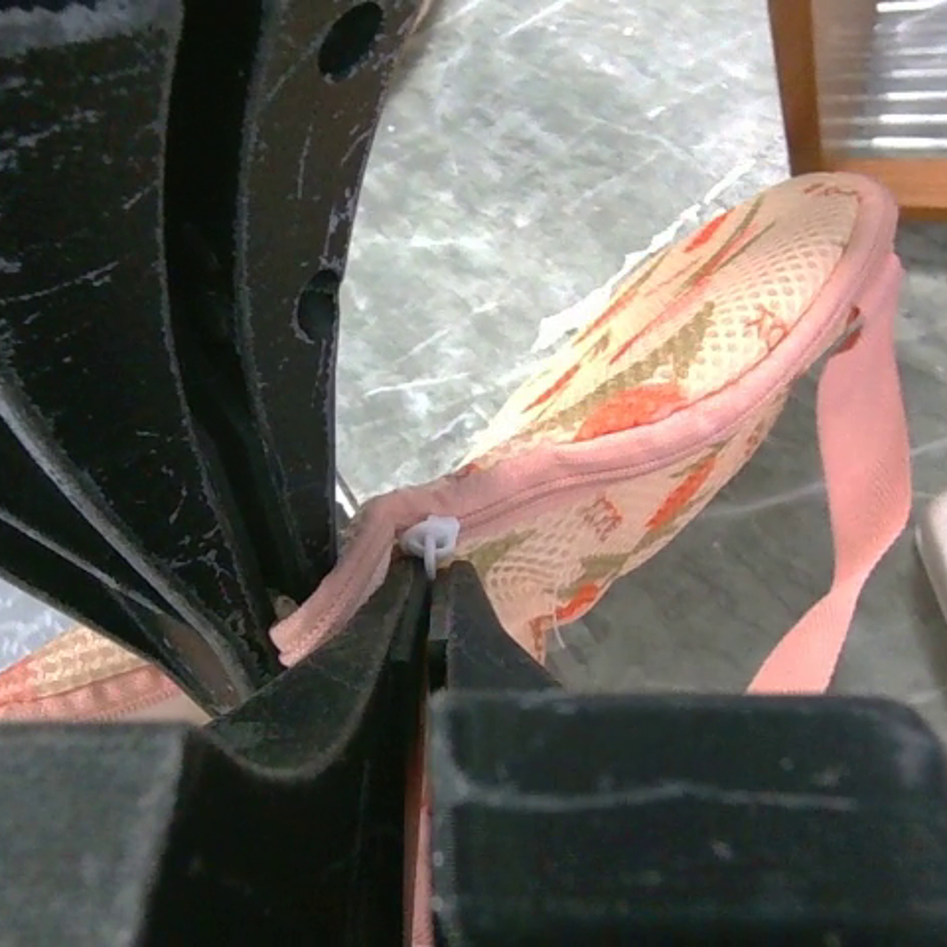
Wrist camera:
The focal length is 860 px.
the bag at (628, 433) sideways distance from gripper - 3.4 cm to the right
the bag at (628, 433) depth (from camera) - 15.3 cm
